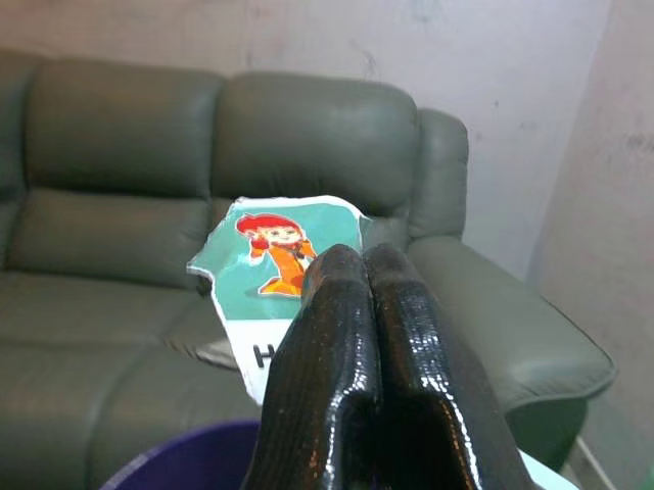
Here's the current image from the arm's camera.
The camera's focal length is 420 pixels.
Query: Need depth of the surface at (324, 255) from the camera. Use mm. Just the number.
Result: 94
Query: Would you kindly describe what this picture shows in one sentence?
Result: Two shiny black gripper fingers are in front of a torn teal and white piece of packaging with a cartoon figure on it, with a grey-green sofa behind and part of a purple container below.
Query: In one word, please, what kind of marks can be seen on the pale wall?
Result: Smudges
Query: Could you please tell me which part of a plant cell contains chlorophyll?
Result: The chloroplast
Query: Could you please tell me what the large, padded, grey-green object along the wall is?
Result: It is a sofa with padded cushions and an armrest.
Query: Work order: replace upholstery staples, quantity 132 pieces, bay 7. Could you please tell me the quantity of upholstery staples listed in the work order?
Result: The work order lists 132 pieces.
